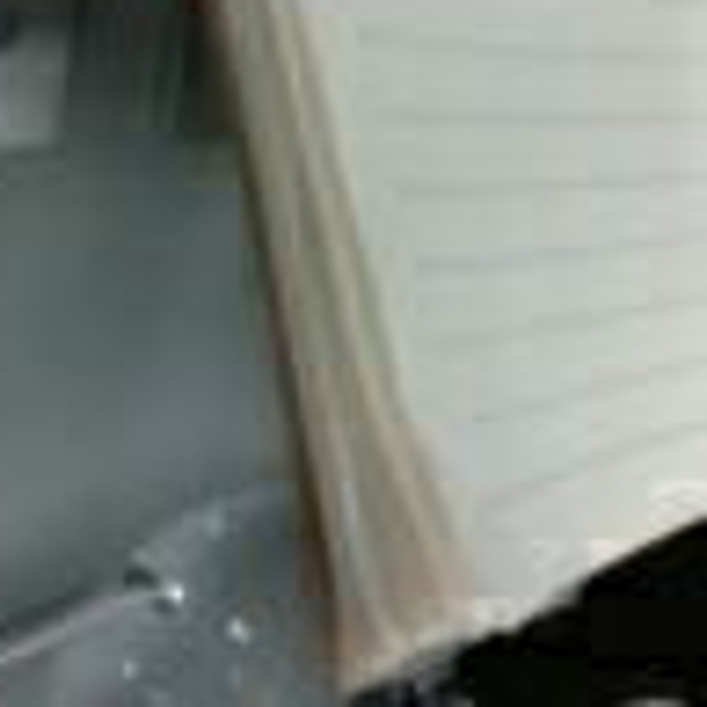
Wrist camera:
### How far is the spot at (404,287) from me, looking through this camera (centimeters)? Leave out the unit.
10.8

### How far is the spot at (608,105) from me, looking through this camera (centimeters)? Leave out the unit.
13.7

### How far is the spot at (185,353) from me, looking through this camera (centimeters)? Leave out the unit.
33.0

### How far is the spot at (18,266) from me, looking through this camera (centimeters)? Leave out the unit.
27.9

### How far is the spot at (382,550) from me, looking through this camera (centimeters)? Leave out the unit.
10.3

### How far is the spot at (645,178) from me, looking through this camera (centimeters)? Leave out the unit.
14.0

